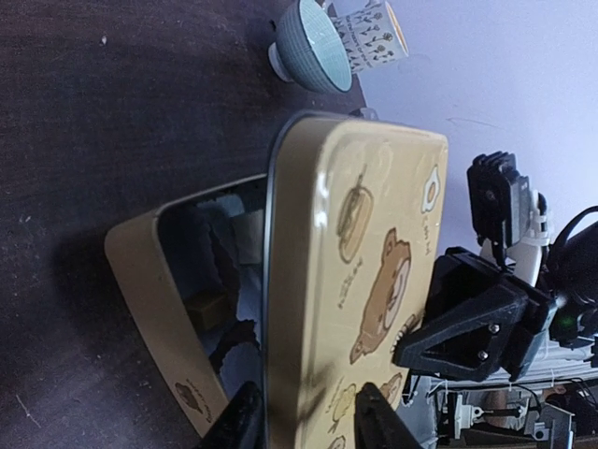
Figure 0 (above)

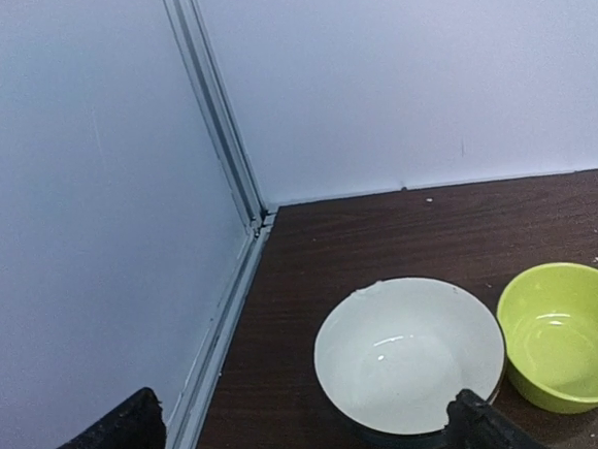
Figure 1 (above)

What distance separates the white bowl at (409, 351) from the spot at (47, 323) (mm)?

The direct distance between the white bowl at (409, 351) and the spot at (47, 323) works out to 242 mm.

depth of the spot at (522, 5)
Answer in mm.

The z-distance from the camera to the spot at (522, 5) is 310 mm.

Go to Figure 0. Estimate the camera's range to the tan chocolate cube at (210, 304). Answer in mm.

The tan chocolate cube at (210, 304) is at a depth of 160 mm.

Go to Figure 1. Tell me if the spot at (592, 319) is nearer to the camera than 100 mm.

No

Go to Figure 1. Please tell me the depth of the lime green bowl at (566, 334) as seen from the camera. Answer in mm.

Seen from the camera, the lime green bowl at (566, 334) lies at a depth of 196 mm.

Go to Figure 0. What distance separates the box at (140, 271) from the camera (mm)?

The estimated depth of the box at (140, 271) from the camera is 120 mm.

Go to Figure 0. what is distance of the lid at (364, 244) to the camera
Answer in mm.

The distance between the lens and the lid at (364, 244) is 95 mm.

